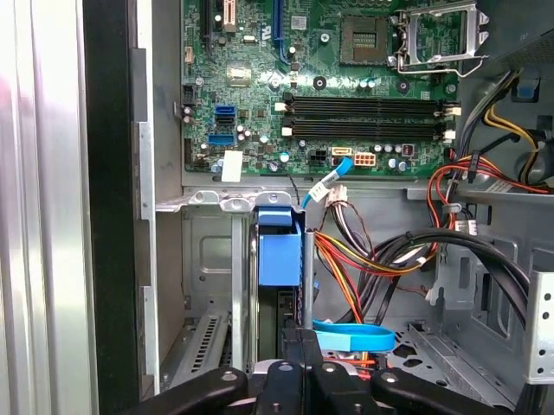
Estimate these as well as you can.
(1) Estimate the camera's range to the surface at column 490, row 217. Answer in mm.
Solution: 265 millimeters, roughly.
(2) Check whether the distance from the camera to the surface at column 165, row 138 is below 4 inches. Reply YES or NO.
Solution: NO
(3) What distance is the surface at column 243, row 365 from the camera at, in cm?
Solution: It's about 18.4 centimeters away.
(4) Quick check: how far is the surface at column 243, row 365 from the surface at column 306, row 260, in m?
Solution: I'd say 0.066 meters.
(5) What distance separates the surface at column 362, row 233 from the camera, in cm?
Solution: That's 33.0 centimeters.
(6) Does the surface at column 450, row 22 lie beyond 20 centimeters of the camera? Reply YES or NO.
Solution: YES
